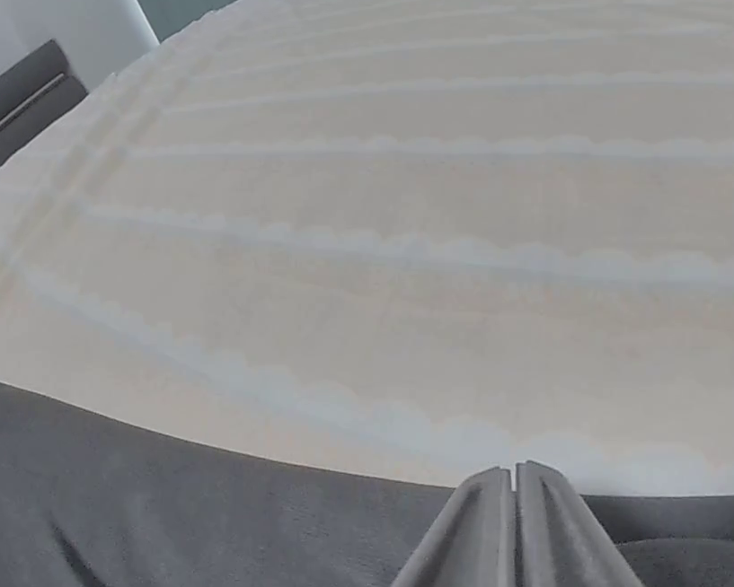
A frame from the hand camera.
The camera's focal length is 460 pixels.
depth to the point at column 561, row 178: 19 cm
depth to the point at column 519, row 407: 14 cm
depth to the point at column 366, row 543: 12 cm
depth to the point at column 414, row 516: 12 cm
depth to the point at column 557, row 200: 19 cm
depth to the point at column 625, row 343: 13 cm
